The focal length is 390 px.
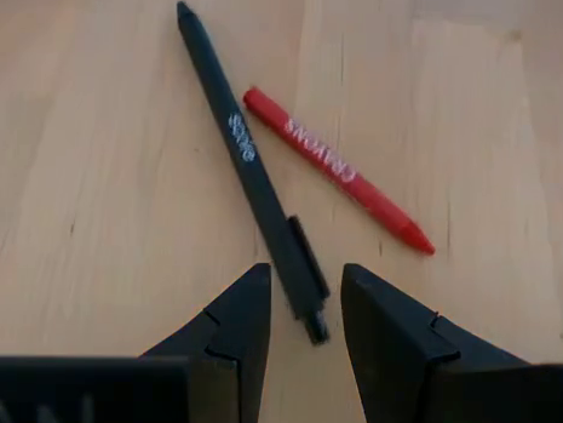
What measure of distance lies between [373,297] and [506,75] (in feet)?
0.438

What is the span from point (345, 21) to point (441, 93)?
0.052 meters

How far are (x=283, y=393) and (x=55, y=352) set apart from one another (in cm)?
7.2

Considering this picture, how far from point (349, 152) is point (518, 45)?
94 millimetres

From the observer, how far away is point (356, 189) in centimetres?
13.9

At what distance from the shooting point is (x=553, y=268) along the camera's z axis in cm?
13.6

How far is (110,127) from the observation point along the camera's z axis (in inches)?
5.80

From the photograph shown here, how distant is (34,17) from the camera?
0.165 meters

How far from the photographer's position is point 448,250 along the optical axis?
0.447 feet

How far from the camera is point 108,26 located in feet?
0.541

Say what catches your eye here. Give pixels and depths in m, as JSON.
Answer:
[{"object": "red crayon", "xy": [335, 170], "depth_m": 0.141}, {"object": "black pen", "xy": [243, 152], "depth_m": 0.139}]

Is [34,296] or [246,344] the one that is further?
[34,296]

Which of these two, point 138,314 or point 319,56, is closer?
point 138,314

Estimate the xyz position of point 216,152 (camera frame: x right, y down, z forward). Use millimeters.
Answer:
(-24, -22, 146)

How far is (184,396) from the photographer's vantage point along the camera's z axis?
0.117 ft

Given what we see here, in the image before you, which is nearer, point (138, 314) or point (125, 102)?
point (138, 314)

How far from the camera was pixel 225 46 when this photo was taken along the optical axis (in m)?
0.163

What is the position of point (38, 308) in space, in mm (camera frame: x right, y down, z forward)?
(-78, 31, 123)
